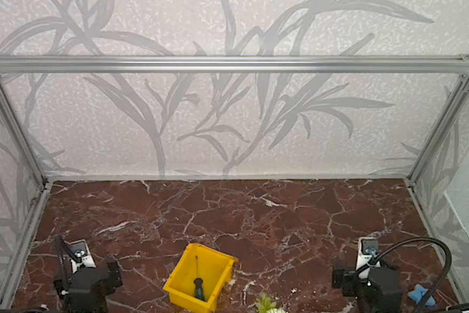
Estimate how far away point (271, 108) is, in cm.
109.4
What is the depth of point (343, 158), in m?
1.237
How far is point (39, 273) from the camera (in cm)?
102.9
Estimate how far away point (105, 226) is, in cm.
112.2
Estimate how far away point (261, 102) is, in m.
1.076
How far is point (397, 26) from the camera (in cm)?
92.5
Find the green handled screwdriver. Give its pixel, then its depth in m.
(199, 291), 0.960 m
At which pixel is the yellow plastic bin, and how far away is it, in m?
(193, 288), 0.982 m
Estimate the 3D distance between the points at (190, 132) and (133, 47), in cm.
28.4
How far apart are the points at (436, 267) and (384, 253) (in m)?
0.347
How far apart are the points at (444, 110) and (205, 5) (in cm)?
70.7
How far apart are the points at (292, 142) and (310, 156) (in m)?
0.083
